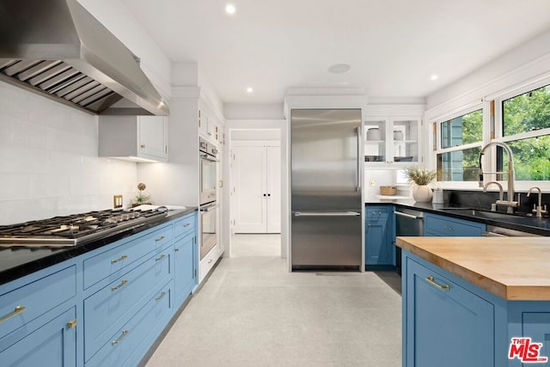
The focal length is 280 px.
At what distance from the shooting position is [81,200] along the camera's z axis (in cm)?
199

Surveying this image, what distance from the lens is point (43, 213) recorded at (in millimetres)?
1660

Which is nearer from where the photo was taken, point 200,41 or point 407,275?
point 407,275

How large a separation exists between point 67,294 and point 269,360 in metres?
1.30

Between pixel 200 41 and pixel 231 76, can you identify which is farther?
pixel 231 76

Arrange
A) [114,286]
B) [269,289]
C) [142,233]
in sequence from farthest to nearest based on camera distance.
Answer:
1. [269,289]
2. [142,233]
3. [114,286]

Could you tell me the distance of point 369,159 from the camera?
13.4 feet

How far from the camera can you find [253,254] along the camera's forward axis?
454cm

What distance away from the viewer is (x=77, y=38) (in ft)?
3.81

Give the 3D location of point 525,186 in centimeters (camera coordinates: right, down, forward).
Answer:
(227, 3, 249)

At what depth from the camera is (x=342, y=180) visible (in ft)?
11.7

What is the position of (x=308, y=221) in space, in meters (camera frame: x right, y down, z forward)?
(0.44, 0.50, 3.62)

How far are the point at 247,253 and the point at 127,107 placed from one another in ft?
10.3

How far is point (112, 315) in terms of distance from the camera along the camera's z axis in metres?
1.38

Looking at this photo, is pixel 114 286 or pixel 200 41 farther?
pixel 200 41

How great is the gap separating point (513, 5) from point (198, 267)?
3.43 m

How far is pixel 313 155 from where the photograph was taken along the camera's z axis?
360cm

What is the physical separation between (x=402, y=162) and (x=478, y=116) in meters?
1.11

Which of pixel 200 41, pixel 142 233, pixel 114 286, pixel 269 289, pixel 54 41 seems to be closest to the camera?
pixel 54 41

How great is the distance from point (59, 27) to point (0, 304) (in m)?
1.09

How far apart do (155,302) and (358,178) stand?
270cm

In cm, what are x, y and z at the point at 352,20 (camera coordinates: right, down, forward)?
(62, -131, 220)

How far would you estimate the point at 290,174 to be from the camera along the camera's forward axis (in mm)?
3590
